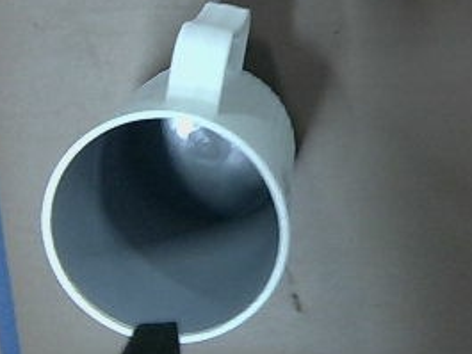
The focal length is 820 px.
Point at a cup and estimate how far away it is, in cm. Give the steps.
Location: (166, 219)
Edge pixels: (87, 312), (280, 102)
Span in pixels = sqrt((280 - 87)**2 + (312 - 102)**2) = 285 px
Actual span ~ 10.9 cm
Distance = focal length * actual span / span in pixels = 820 * 10.9 / 285 = 31.4 cm
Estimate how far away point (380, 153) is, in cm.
35.3
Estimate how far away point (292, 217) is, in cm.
35.9
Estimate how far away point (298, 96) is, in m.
0.34
